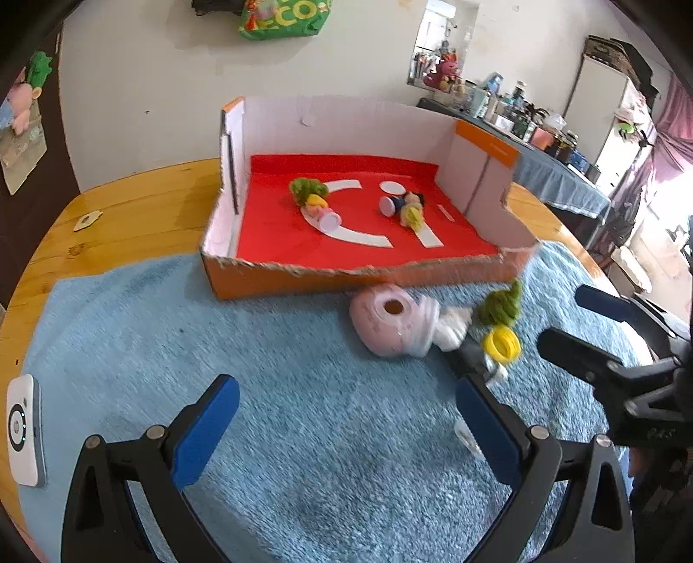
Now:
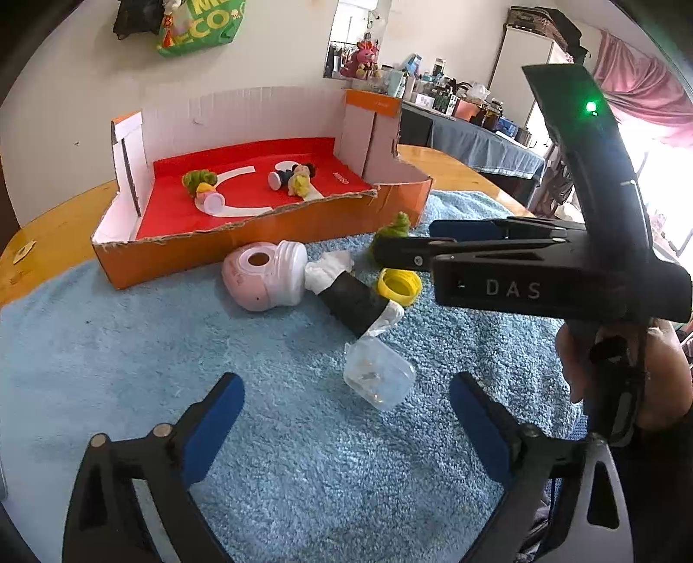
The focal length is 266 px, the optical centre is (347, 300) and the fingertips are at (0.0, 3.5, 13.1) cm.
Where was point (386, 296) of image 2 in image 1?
[494, 357]
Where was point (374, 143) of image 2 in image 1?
[482, 186]
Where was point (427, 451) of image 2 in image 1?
[501, 493]
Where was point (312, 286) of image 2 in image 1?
[441, 343]
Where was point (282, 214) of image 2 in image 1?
[424, 269]
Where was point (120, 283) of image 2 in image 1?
[225, 295]
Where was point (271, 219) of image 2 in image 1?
[414, 270]
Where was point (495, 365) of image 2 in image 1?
[559, 427]
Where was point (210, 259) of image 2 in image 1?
[331, 289]
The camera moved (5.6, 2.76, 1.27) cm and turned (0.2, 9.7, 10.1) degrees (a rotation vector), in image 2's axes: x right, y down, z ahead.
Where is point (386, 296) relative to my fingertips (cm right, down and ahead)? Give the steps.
Match in image 1: (494, 357)
Lens distortion: too large to triangulate
Depth by eye ≈ 17.3 cm
Right of the camera = (x − centre x) × depth / focal length = (386 − 347) × 17.3 / 266 = 2.5 cm
Down from the camera = (y − centre y) × depth / focal length = (296 − 300) × 17.3 / 266 = -0.3 cm
From the fingertips = (right, down, depth) − fingertips = (2.5, -0.3, 17.3) − (0.0, 3.5, 13.1) = (2.5, -3.8, 4.2) cm
Would closing now pinch that exact spot? no
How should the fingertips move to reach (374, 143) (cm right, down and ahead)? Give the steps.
Match in image 1: (482, 186)
Lens distortion: too large to triangulate
Depth by eye ≈ 27.2 cm
Right of the camera ≈ 3.2 cm
Down from the camera ≈ -18.3 cm
From the fingertips = (right, down, depth) − fingertips = (3.2, -18.3, 27.2) − (0.0, 3.5, 13.1) = (3.2, -21.8, 14.1) cm
Would closing now pinch that exact spot? no
